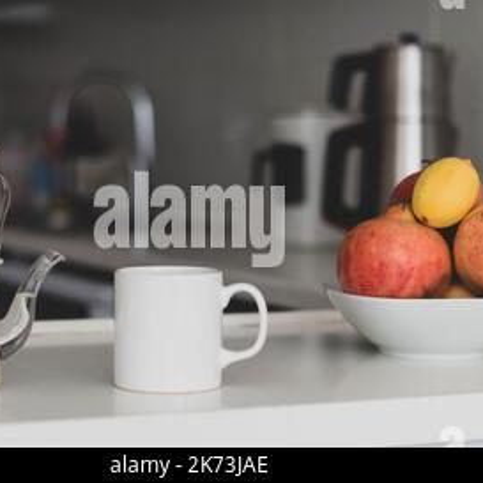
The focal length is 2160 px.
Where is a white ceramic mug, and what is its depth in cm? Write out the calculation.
Location: (176, 328)
Opposite edges: (115, 344), (266, 305)
Span in pixels = √((266 − 115)² + (344 − 305)²) = 156 px
Real span ≈ 11.8 cm
Depth = focal length × real span / span in pixels = 2160 × 11.8 / 156 = 163.4 cm
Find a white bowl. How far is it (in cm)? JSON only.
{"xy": [439, 322], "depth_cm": 175.6}
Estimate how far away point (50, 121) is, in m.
2.400
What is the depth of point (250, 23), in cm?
247.4
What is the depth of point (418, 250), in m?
1.766
